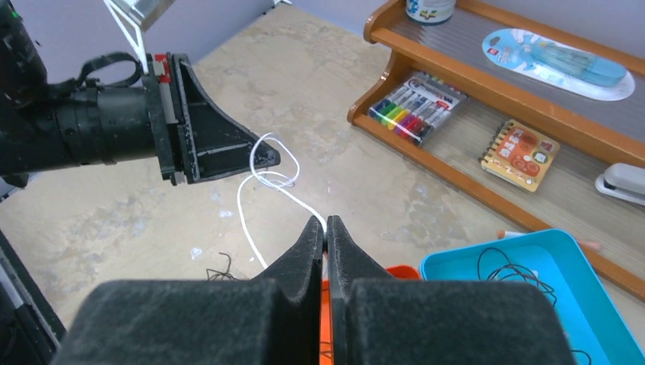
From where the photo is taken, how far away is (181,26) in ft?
2.215

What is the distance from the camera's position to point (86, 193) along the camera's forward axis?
1.786 ft

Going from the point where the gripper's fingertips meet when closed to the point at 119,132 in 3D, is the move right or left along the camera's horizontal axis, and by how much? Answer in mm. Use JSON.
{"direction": "left", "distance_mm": 148}

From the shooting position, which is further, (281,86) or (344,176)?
(281,86)

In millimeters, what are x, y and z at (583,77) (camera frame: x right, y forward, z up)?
(286, 365, 123)

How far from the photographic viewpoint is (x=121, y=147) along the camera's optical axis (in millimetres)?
240

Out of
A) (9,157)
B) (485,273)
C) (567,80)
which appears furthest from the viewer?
(485,273)

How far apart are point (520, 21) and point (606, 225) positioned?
0.962ft

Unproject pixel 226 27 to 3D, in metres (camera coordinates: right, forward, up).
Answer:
(-0.236, 0.757, 0.370)

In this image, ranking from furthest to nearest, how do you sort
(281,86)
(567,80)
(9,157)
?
(281,86) → (567,80) → (9,157)

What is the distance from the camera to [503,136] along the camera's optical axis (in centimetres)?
49.6

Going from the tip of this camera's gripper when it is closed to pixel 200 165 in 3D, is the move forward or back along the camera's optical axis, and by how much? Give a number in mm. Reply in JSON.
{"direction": "forward", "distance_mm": 124}

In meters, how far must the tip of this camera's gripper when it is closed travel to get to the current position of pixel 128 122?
0.176

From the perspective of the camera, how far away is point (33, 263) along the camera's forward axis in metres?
0.488

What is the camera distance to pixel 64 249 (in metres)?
0.495

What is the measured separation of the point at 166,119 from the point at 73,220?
41.1 centimetres

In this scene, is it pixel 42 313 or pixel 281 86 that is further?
pixel 281 86

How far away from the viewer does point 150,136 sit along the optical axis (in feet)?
0.799

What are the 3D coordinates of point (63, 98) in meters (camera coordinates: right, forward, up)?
(-0.180, 0.222, 0.061)

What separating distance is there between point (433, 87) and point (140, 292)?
1.910ft

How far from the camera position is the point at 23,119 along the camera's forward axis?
209mm

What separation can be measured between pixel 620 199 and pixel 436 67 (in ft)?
1.049

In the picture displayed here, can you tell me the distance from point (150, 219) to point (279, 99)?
30.1 centimetres

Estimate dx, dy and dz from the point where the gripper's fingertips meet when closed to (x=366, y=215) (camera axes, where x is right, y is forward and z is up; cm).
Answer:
(5.6, 33.1, -2.5)

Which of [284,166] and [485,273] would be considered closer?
[485,273]

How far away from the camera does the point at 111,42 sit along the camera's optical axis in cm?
59.4

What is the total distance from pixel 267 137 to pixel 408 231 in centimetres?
28.5
